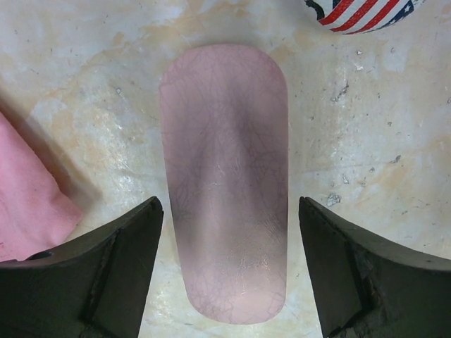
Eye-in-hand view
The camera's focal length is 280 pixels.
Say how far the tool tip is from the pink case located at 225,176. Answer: 29 mm.
